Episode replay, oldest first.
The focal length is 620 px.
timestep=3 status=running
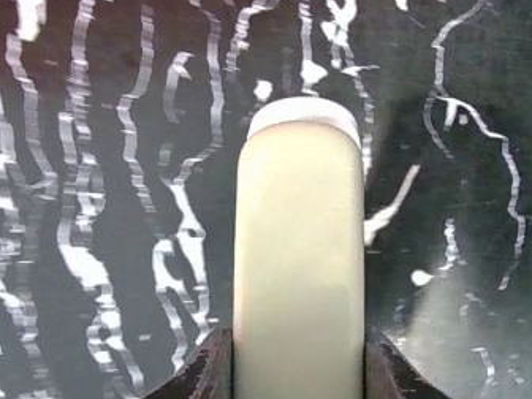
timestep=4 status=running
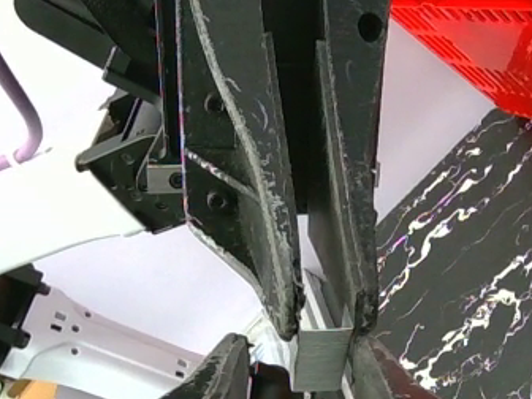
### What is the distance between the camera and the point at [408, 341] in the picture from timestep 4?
0.632 m

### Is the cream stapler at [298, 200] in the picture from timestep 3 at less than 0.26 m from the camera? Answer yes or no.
Yes

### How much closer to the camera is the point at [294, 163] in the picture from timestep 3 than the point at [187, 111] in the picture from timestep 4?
0.061 m

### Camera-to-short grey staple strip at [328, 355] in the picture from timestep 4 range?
0.140 m

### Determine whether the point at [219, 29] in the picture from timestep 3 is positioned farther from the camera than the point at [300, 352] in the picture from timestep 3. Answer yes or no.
Yes

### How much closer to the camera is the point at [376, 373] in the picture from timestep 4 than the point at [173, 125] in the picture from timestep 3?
0.149 m

